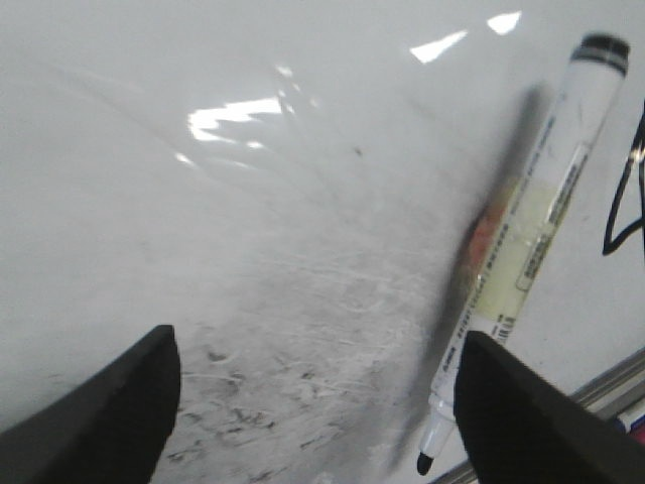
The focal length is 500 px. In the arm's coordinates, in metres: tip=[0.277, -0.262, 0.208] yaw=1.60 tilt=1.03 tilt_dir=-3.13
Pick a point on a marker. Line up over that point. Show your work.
Marker: at (536, 207)
Where the gripper would land: (308, 431)
Gap right in the image ≈ 0.064 m
Gap up in the image ≈ 0.051 m
Image right, in the arm's axes = (cos(yaw), sin(yaw)) = (cos(1.60), sin(1.60)) = (-0.029, 1.000)
Image up, in the arm's axes = (-sin(yaw), cos(yaw)) = (-1.000, -0.029)
Move = gap right × image right + gap up × image up = 0.064 × (-0.029, 1.000) + 0.051 × (-1.000, -0.029) = (-0.053, 0.063) m
Target = tip + move = (0.277, -0.262) + (-0.053, 0.063) = (0.224, -0.199) m
Distance to move = √((-0.053)² + 0.063²) = 0.082 m
Lined up already (within 0.02 m)? 0.082 ≥ 0.02, so no
